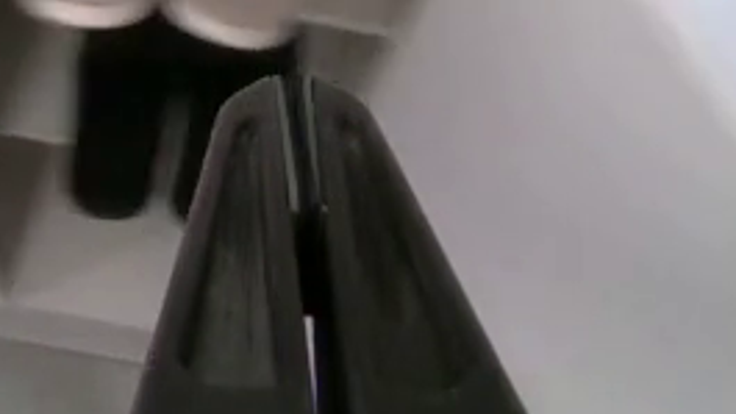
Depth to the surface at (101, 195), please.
72.1 cm
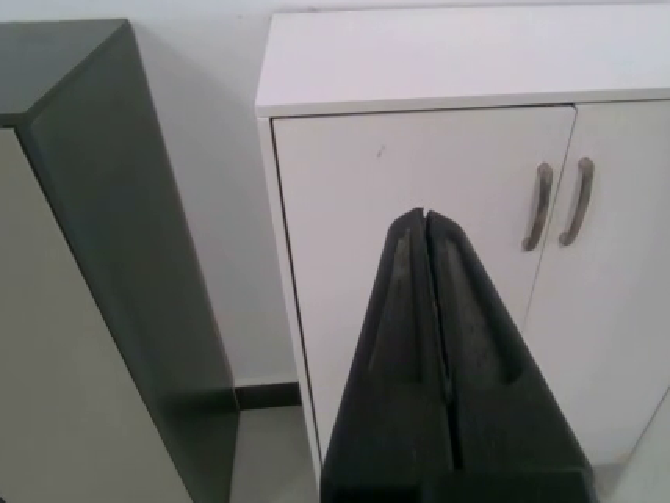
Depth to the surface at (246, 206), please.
78.3 cm
